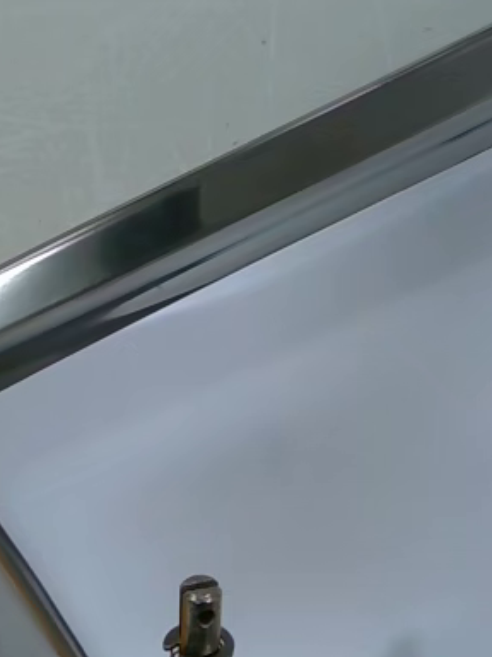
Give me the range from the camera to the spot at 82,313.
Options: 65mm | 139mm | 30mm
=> 139mm
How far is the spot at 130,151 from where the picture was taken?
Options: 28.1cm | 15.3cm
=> 15.3cm
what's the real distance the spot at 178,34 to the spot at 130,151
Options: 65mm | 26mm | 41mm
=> 26mm
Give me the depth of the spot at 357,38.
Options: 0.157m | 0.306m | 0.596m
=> 0.157m
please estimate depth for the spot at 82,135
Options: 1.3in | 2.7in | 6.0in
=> 6.0in
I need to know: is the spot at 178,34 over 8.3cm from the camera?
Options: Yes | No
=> Yes
